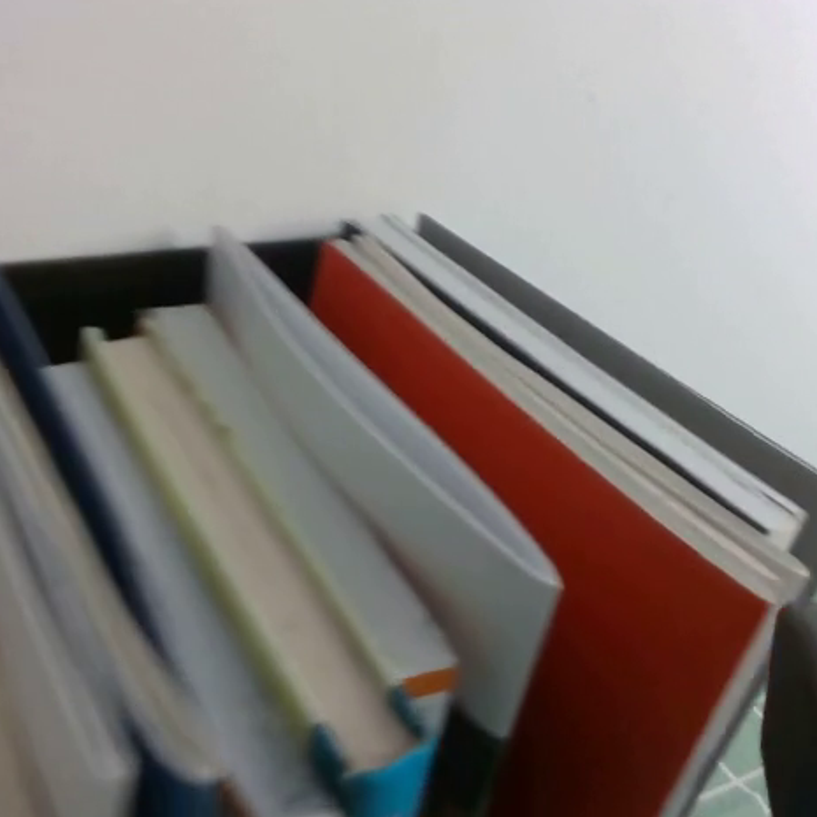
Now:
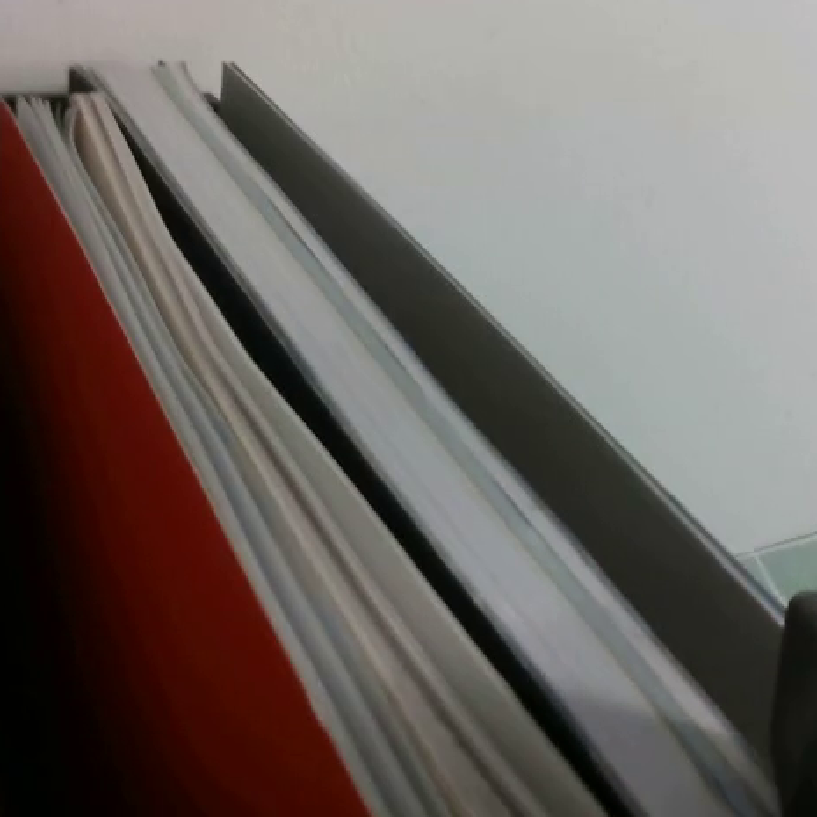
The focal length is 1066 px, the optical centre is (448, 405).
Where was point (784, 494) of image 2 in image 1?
hidden
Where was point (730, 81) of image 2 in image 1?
[679, 171]
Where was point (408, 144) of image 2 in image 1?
[481, 228]
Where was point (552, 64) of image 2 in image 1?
[567, 171]
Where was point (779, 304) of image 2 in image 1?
[728, 324]
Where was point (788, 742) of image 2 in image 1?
on the gripper
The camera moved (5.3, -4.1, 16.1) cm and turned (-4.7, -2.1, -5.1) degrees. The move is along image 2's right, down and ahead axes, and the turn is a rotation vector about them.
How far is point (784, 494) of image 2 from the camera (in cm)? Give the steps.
Same point in image 1: hidden, so can't triangulate
Depth ≈ 59.4 cm
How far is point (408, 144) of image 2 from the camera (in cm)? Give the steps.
Same point in image 1: (481, 228)
Lens distortion: small
Without the rotation = (481, 228) rotated by (4.7, 2.1, 5.1) degrees = (541, 142)
Disparity in x = 541 - 408 = 133 px
Pixels from centre = 541 - 448 = 93 px
Depth = (focal length × move right - pixels from centre × move ahead) / disparity = (1066 × 5.3 - 93 × 16.1) / 133 = (5649.8 - 1497.3) / 133 = 4152.5 / 133 = 31.2 cm
